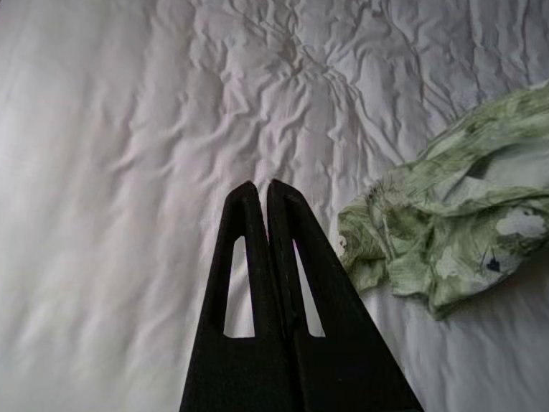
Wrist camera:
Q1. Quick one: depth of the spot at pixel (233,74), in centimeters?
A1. 75.2 cm

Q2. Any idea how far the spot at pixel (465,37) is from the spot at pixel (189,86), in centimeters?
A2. 60.3 cm

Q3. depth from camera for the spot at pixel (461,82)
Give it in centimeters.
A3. 93.0 cm

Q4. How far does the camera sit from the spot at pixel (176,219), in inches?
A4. 24.4 in

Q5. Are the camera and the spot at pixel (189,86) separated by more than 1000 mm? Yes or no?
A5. No

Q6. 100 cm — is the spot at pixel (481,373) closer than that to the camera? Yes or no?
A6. Yes

